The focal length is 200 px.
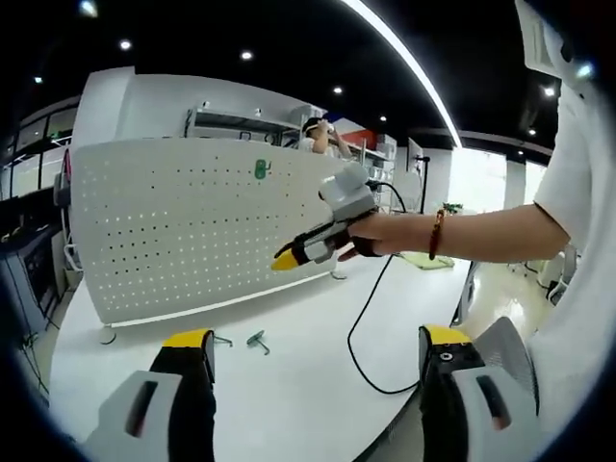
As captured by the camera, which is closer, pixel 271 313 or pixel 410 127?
pixel 271 313

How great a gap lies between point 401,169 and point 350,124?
1867 mm

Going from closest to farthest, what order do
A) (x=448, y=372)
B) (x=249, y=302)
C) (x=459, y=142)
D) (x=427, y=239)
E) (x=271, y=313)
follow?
(x=448, y=372) < (x=427, y=239) < (x=271, y=313) < (x=249, y=302) < (x=459, y=142)

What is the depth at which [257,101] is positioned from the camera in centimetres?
255.7

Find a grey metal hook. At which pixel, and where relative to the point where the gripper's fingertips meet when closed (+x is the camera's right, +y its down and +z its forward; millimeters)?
(220,339), offset (-173, 147, 200)

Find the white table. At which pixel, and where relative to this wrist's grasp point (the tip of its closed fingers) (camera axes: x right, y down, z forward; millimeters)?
(298, 385), offset (-19, 183, 130)

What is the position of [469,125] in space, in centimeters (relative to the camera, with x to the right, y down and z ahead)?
(349.9, -246.9, 302.1)

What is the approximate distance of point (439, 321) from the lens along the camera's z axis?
0.412 metres

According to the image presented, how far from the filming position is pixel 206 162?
337 millimetres

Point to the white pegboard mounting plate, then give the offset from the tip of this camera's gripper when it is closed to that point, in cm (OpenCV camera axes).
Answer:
(193, 226), offset (-23.3, -6.9, 22.9)

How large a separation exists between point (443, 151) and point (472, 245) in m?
5.897

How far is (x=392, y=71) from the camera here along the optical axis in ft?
7.158

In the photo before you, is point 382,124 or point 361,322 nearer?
point 361,322

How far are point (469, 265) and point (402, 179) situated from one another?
4.418 m

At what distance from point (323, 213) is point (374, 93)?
146.56 inches

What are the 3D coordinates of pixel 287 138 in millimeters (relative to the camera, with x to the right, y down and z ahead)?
(-429, -1642, 3122)

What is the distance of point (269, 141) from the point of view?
115.25 inches

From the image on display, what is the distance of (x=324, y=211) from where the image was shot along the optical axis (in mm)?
588

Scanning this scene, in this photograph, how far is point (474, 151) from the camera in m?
3.775

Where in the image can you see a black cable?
(354, 326)

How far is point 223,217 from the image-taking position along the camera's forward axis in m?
0.394
